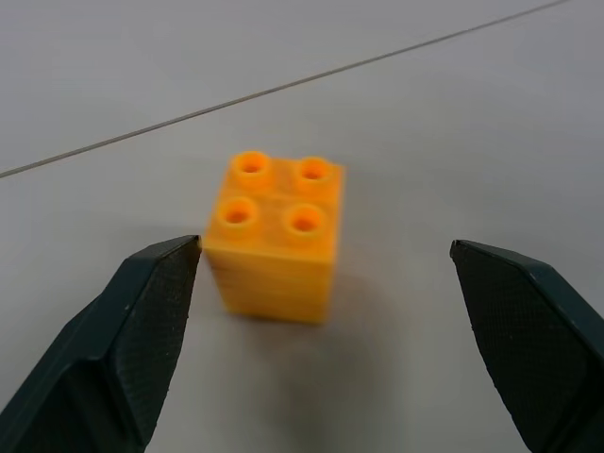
**How far away from the viewer does the cube near (278, 236) sit?**
approximately 93 mm

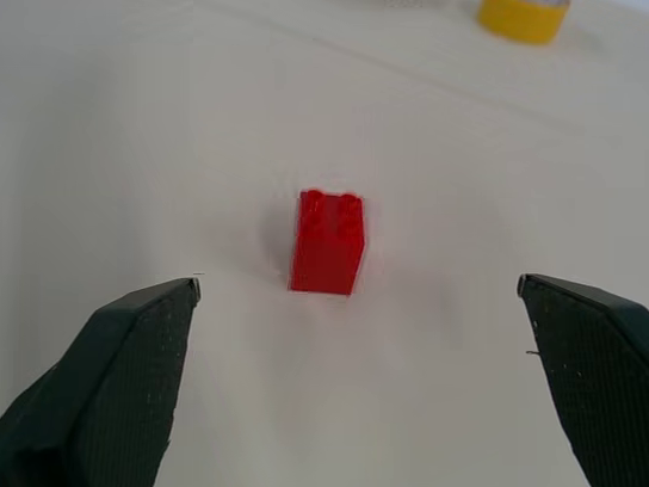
**How far away from the viewer does the red cube near (329, 242) sit?**
approximately 199 mm

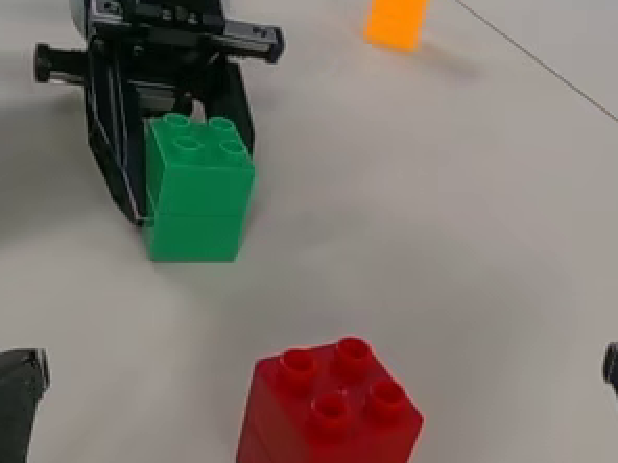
**How far away from the viewer does the red cube near (330, 439) sit?**
approximately 184 mm

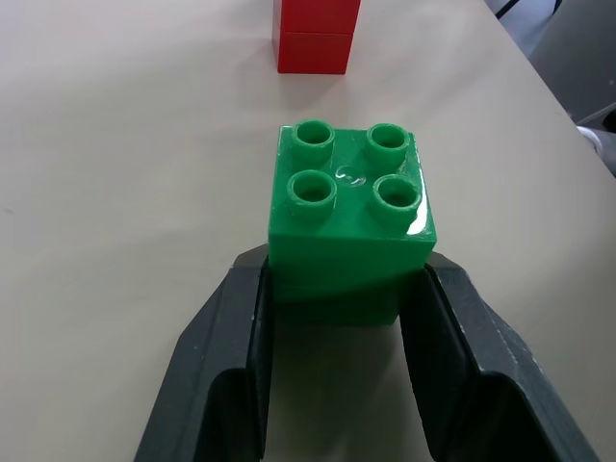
**How far away from the viewer does the spot at (173, 244) sit?**
approximately 106 mm

